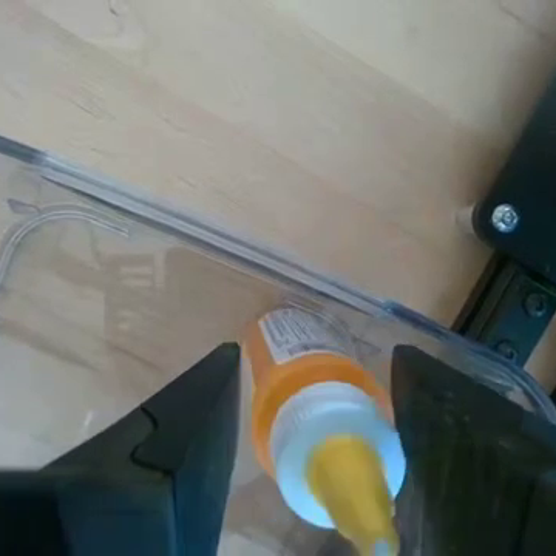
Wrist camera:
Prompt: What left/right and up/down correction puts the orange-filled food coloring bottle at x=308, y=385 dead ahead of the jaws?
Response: 0.3 centimetres to the left, 0.6 centimetres down.

